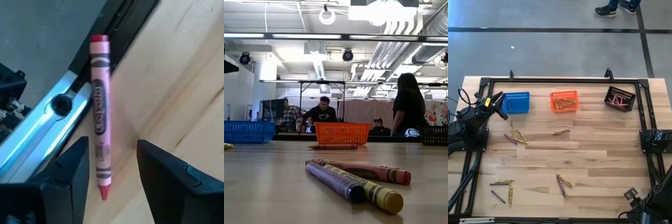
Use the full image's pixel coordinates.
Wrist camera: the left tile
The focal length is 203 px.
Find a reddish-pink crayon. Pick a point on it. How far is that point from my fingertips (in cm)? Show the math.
Where the fingertips would meet: at (118, 146), depth ≈ 10.9 cm
Reddish-pink crayon: at (101, 125), depth ≈ 9.9 cm
Forward = object depth − fingertip depth = 9.9 − 10.9 = -1.0 cm
Right of the fingertips ≈ -0.9 cm
Down from the fingertips ≈ -1.2 cm
Distance = √(forward² + right² + down²) = √((-1.0)² + (-0.9)² + (-1.2)²) = 1.8 cm
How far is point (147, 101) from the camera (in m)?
0.102
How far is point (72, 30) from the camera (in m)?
0.553
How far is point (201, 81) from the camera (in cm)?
9.5
